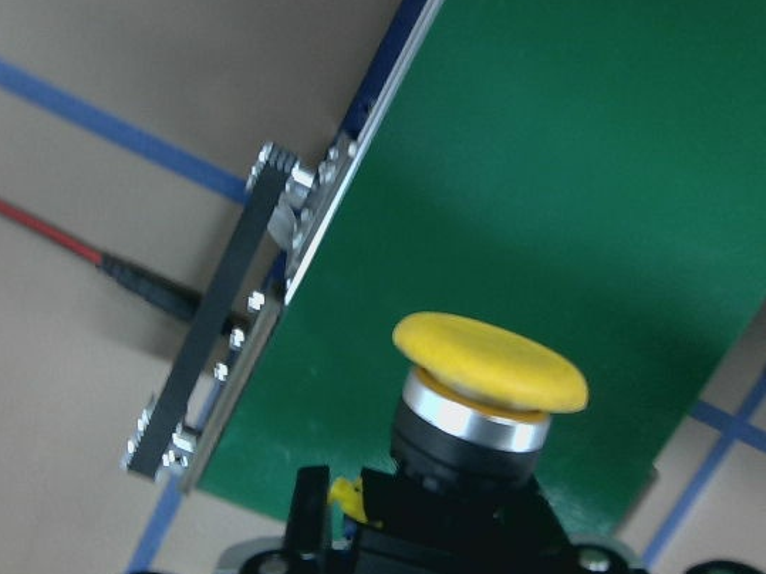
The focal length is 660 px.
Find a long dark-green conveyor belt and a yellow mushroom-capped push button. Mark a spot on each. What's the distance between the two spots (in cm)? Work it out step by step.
Long dark-green conveyor belt: pixel (586, 174), depth ≈ 21.4 cm
Yellow mushroom-capped push button: pixel (493, 365), depth ≈ 12.5 cm
Offset across the image ≈ 6.9 cm
Depth offset = 21.4 - 12.5 = 8.9 cm
Total distance = √(offset across the image² + depth offset²) = √(6.9² + 8.9²) = 11.3 cm
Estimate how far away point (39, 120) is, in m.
0.262
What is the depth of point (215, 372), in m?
0.231
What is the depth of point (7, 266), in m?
0.276
